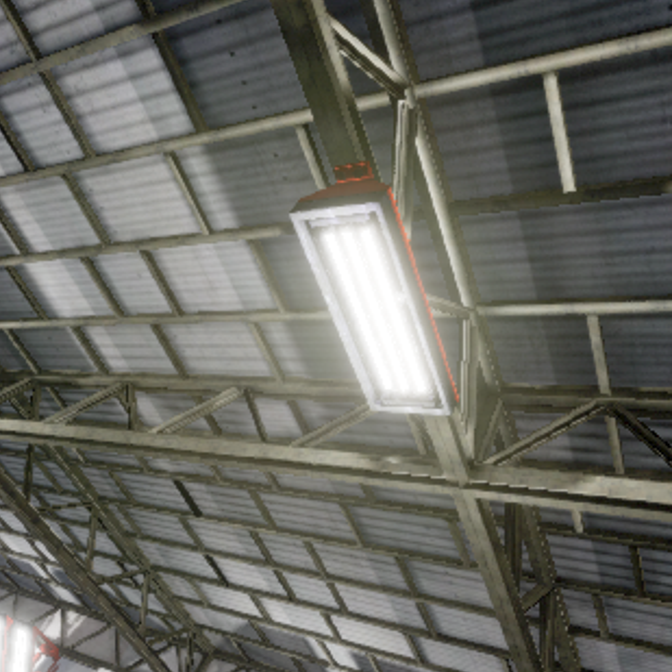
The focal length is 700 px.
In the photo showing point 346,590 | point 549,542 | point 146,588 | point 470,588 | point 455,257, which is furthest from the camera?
point 146,588

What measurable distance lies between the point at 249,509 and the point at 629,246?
21.9ft

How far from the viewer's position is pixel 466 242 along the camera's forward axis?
18.2ft

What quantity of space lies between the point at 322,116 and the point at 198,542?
8.85m

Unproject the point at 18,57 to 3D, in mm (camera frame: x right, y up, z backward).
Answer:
(-2904, 2538, -6213)

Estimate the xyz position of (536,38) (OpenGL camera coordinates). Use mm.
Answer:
(1237, 1860, -4385)

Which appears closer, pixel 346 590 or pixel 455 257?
pixel 455 257

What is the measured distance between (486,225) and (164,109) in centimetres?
290

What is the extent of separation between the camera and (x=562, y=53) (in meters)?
4.31

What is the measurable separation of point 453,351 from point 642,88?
2735 millimetres

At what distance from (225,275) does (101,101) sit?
77.3 inches

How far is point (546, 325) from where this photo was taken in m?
5.75

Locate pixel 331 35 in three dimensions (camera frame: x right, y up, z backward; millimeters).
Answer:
(-32, 1661, -3841)

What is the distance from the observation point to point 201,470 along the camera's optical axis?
32.0 feet

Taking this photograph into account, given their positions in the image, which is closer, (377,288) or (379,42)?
(377,288)

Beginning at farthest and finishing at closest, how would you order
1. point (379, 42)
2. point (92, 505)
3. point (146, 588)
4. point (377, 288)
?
point (146, 588) → point (92, 505) → point (379, 42) → point (377, 288)

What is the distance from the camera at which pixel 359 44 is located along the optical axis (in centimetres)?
416

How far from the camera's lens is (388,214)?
384cm

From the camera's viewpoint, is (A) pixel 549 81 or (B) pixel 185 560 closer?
(A) pixel 549 81

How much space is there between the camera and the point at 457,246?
5.40 meters

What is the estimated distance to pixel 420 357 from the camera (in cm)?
440

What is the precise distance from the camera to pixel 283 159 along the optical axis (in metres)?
5.75

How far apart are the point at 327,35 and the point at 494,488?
3520mm
